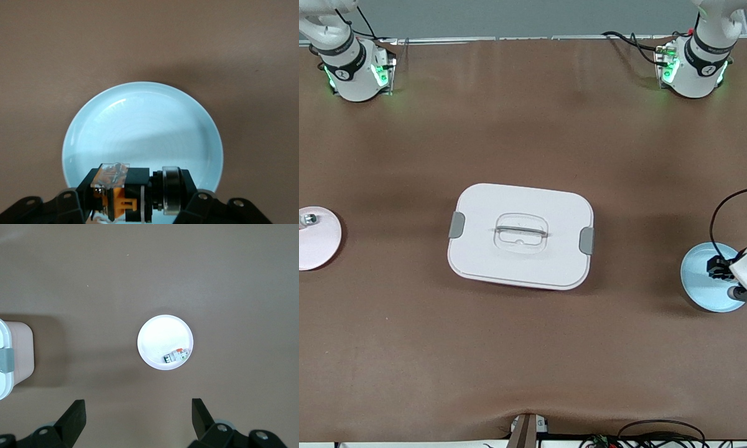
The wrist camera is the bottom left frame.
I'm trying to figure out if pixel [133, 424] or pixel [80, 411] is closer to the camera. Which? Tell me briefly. Between pixel [133, 424] and pixel [80, 411], the one more in the foreground is pixel [80, 411].
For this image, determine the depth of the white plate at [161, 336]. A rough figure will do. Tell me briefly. Relative to the camera, the white plate at [161, 336] sits at a depth of 61 cm.
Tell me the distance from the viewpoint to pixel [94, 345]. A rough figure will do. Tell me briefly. The estimated depth of pixel [94, 345] from the camera is 62 cm.
